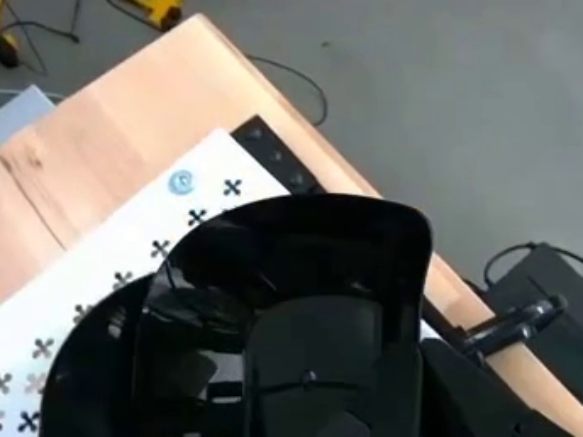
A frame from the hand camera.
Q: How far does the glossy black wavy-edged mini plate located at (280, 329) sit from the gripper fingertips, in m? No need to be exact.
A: 0.05
